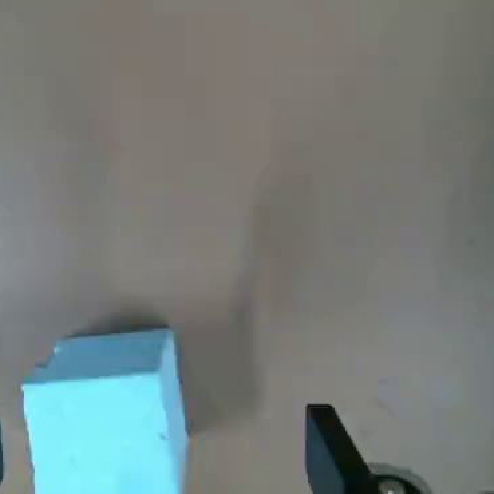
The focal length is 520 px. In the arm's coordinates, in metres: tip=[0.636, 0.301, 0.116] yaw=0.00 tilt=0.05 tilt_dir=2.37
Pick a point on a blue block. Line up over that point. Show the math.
Blue block: at (102, 406)
Spot straight below the gripper: (179, 319)
Error right in the picture ≈ -0.028 m
Error up in the picture ≈ -0.022 m
Picture right, in the arm's axes = (cos(yaw), sin(yaw)) = (cos(0.00), sin(0.00)) = (1.000, 0.000)
Picture up, in the arm's axes = (-sin(yaw), cos(yaw)) = (0.000, 1.000)
Move = error right × picture right + error up × picture up = -0.028 × (1.000, 0.000) + (-0.022) × (0.000, 1.000) = (-0.028, -0.022) m
New position = tip + move = (0.636, 0.301) + (-0.028, -0.022) = (0.608, 0.279) m
Distance to move = √((-0.028)² + (-0.022)²) = 0.036 m
Lined up before moving (within 0.02 m)? 0.036 ≥ 0.02, so no
